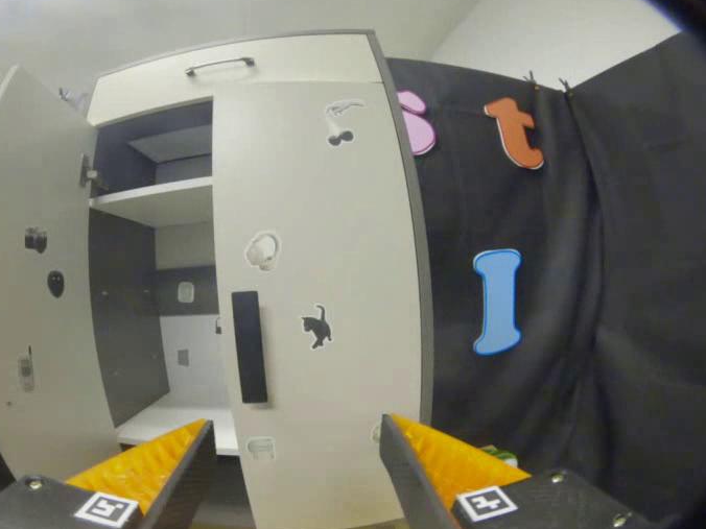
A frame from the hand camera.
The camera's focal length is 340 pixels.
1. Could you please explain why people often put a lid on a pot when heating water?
A lid traps heat and steam, so the water boils sooner and uses less energy.
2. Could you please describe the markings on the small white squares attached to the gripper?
They have black-and-white, blocky patterns that look like printed fiducial markers.
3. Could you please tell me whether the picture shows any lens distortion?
Yes, straight edges look curved, as they would through a wide-angle lens.
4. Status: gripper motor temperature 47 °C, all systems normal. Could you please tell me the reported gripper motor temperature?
47 °C
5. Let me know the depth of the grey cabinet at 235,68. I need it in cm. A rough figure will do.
44 cm
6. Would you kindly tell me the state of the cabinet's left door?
It is open.
